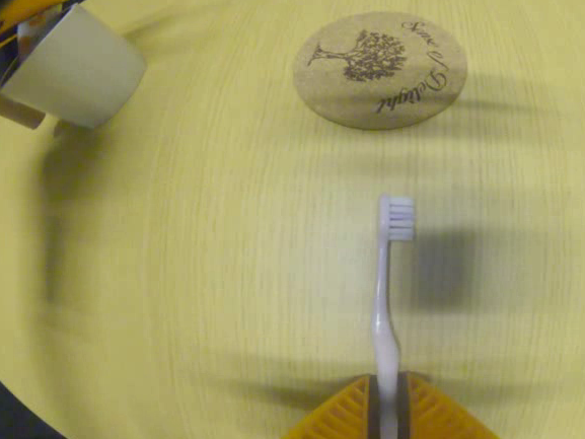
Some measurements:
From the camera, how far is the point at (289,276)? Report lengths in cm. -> 15.1
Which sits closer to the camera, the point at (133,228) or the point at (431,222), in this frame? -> point at (431,222)
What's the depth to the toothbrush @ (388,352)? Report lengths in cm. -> 12.8
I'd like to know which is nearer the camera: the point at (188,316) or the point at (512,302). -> point at (512,302)
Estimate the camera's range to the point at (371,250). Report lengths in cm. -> 14.1
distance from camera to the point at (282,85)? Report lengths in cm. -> 17.1
